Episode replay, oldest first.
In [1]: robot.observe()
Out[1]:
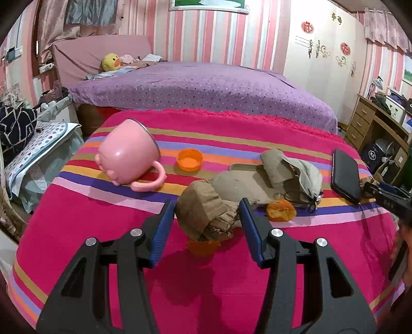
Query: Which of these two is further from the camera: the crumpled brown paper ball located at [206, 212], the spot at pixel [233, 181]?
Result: spot at pixel [233, 181]
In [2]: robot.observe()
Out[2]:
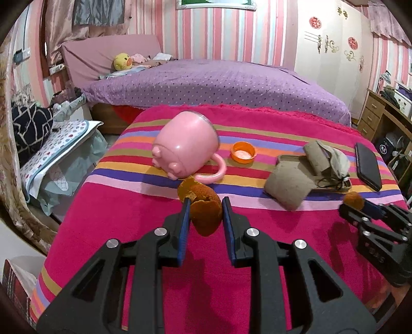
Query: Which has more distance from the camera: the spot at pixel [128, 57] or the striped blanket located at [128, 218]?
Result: spot at pixel [128, 57]
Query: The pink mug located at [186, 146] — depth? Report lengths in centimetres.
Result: 18.5
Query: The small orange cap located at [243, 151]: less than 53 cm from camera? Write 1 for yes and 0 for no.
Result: 1
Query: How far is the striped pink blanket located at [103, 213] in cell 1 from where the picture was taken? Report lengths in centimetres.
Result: 16.4
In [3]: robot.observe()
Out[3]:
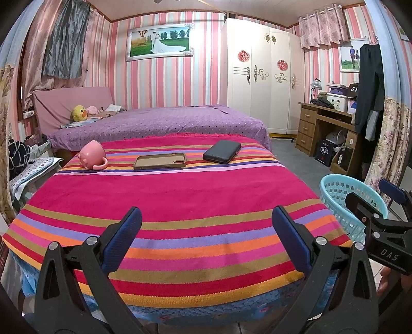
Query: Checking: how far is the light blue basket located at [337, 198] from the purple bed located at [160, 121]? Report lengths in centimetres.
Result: 126.7
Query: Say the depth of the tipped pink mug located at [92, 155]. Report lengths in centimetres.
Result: 37.6
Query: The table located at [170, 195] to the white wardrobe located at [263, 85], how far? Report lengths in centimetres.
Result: 269.6
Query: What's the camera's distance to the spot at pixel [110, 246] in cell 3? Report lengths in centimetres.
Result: 6.5
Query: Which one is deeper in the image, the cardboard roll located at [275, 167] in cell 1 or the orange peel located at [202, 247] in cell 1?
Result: cardboard roll
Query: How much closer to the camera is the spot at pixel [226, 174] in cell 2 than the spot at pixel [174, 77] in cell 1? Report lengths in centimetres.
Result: 69.8
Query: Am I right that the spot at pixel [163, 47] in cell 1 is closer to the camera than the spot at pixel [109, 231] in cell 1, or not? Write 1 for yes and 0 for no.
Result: 0
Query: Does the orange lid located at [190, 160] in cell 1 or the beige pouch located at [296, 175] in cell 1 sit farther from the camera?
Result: orange lid
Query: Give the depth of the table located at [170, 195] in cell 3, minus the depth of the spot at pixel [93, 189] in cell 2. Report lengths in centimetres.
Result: 11.1
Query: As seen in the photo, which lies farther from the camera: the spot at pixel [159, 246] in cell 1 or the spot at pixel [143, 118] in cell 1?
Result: spot at pixel [143, 118] in cell 1
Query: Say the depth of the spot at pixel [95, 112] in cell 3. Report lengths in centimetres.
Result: 188.7
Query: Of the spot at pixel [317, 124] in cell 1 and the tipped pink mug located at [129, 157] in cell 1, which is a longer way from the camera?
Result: spot at pixel [317, 124] in cell 1
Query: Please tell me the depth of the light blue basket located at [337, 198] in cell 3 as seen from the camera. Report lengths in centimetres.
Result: 39.7
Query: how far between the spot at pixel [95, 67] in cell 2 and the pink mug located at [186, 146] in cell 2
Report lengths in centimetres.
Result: 169.0
